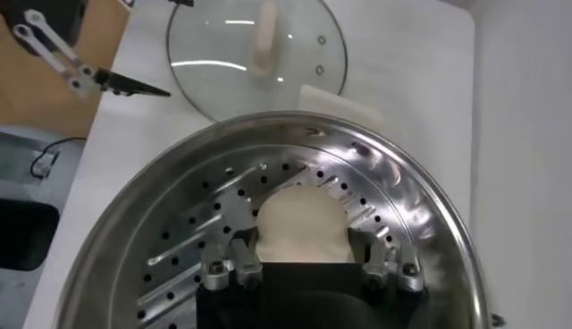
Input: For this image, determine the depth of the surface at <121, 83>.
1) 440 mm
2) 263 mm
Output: 2
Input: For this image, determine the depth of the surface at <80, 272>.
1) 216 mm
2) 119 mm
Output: 1
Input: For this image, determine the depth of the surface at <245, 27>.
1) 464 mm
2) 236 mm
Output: 1
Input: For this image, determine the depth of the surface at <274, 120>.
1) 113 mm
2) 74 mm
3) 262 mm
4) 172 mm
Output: 3
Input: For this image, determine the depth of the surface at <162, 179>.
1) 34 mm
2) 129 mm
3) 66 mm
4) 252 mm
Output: 4
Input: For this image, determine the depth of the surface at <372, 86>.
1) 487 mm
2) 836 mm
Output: 1
